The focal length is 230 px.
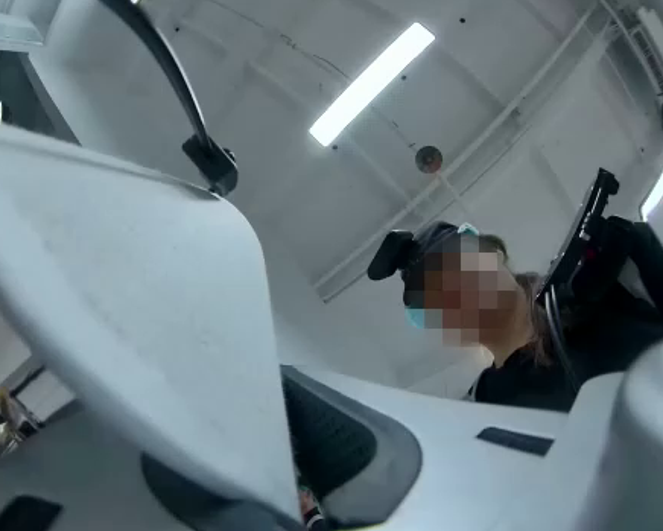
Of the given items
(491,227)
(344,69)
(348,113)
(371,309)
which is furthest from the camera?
(371,309)

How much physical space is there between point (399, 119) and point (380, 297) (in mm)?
1725

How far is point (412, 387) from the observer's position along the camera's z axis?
275.2 centimetres

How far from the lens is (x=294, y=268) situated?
8.223 ft

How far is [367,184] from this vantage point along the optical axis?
88.09 inches

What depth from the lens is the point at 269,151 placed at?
2279mm

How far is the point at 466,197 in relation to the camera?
195.9cm

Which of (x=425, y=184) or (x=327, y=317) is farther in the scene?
(x=327, y=317)

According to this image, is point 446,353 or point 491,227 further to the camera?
point 446,353

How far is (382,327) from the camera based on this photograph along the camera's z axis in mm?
2527

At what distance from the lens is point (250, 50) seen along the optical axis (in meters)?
1.909

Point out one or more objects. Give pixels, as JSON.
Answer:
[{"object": "shade", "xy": [99, 273]}]

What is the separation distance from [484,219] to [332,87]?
193.9 cm

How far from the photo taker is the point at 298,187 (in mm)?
2364

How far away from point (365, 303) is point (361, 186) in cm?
120.6

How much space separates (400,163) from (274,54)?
1846mm

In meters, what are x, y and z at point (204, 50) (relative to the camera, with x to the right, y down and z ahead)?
(-1.458, -2.743, 1.906)

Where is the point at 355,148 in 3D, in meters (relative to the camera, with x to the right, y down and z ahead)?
(0.261, -1.133, 2.107)
